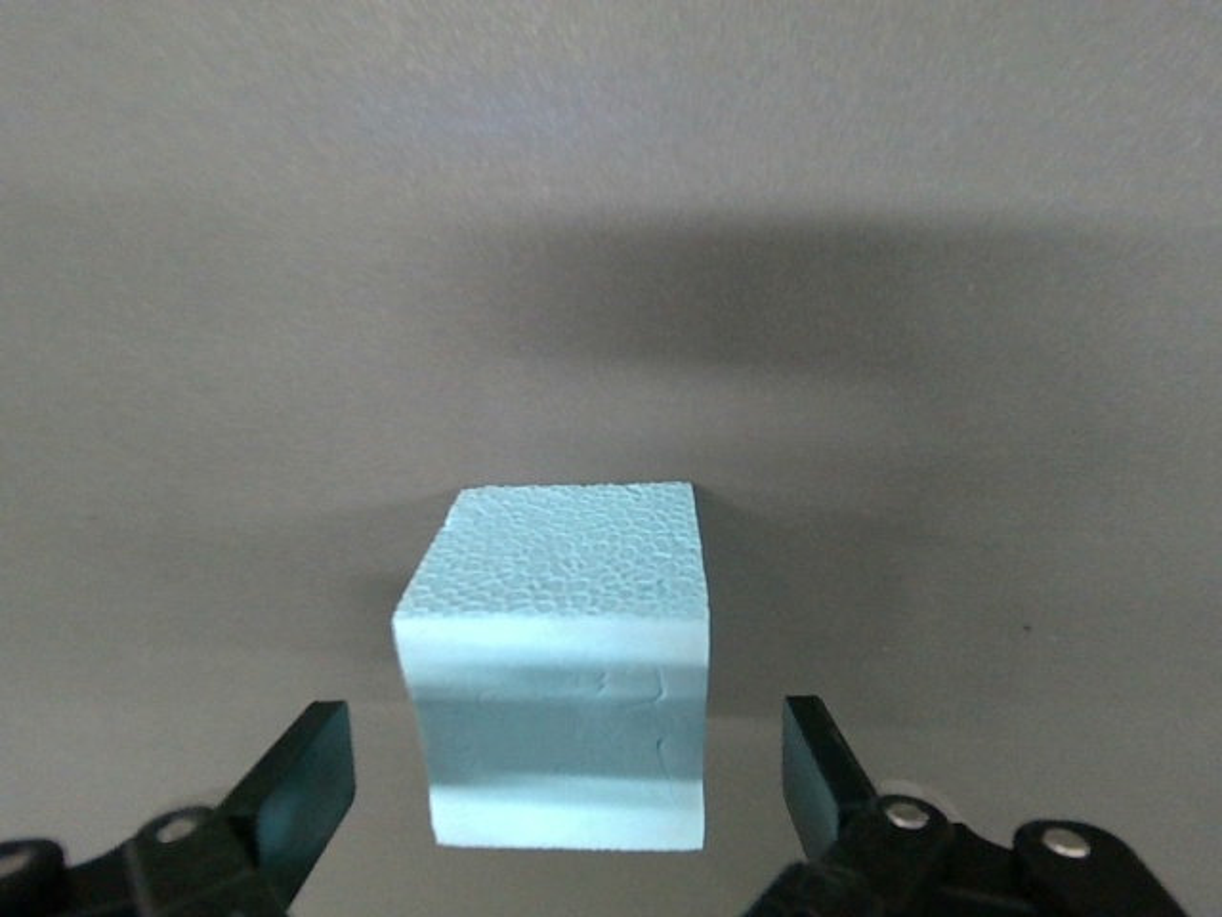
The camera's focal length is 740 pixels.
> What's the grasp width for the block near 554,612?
Best guess: 5.4 centimetres.
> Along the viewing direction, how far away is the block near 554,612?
Approximately 12.7 centimetres.
